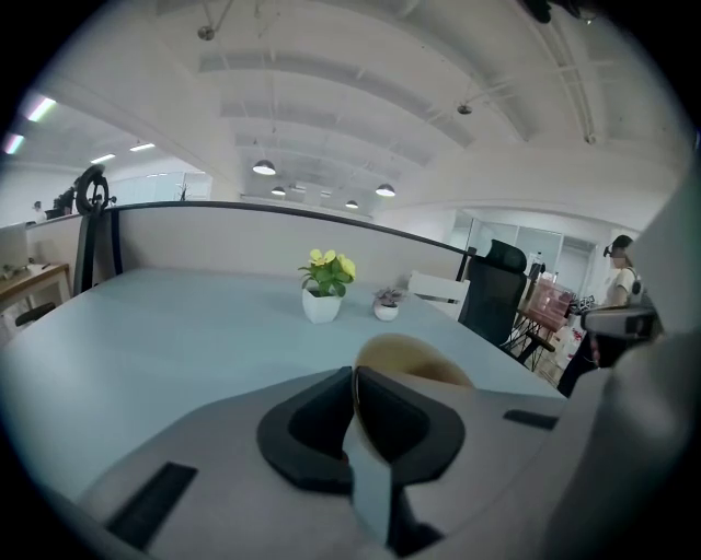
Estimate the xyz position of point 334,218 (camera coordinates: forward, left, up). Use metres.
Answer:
(0.614, 0.074, 0.252)

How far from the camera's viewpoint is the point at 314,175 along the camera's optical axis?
4.92 metres

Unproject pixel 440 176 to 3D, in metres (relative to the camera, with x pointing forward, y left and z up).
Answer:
(3.390, -2.155, 2.633)

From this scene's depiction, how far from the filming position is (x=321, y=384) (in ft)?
0.27

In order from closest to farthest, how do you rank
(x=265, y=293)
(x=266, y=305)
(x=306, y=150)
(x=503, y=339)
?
(x=266, y=305), (x=265, y=293), (x=503, y=339), (x=306, y=150)

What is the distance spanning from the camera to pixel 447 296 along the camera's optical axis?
81.2 cm

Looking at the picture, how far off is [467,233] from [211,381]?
5189 mm

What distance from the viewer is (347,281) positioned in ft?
1.09

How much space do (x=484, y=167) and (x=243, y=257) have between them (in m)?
4.21

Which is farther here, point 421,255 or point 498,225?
point 498,225

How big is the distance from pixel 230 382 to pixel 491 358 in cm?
52.0

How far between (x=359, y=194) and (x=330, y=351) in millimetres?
6102

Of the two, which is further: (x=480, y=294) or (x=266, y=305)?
(x=480, y=294)

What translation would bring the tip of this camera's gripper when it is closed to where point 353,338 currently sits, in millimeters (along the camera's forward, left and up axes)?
(214, 9, -61)

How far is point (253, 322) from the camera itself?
0.30 meters

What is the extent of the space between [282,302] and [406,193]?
523.8 centimetres

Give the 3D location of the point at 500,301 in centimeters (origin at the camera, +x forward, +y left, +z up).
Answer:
(88.8, -97.9, -12.6)

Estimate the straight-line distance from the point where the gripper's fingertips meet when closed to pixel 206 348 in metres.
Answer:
0.26

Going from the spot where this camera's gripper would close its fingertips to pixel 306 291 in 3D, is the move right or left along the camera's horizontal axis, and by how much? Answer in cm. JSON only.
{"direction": "left", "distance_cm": 10.8}

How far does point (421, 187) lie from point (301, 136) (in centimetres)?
340.6

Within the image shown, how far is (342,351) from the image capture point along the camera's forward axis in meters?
0.28

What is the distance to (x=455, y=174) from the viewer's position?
3.04 m

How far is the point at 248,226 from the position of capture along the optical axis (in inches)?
20.36

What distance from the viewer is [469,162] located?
2.66 metres

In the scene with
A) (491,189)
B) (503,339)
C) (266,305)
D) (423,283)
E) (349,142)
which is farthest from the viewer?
(349,142)

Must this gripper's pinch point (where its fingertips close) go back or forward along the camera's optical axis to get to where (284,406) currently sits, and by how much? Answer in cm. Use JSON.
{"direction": "back", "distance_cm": 5.4}

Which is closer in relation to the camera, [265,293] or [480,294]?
[265,293]
